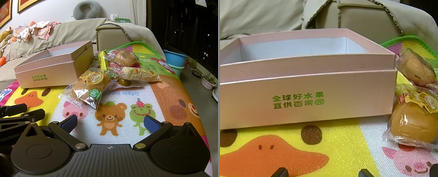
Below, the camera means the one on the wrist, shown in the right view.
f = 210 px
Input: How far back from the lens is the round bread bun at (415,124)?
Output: about 189 mm
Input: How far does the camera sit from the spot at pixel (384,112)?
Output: about 223 mm
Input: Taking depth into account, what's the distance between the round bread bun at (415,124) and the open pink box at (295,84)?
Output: about 119 mm
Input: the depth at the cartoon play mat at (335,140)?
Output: about 202 mm
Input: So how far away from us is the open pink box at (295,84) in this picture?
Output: about 190 mm
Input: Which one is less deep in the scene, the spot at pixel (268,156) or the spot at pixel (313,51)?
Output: the spot at pixel (268,156)
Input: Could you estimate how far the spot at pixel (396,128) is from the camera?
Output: about 196 mm
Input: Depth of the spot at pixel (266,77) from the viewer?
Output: about 185 mm
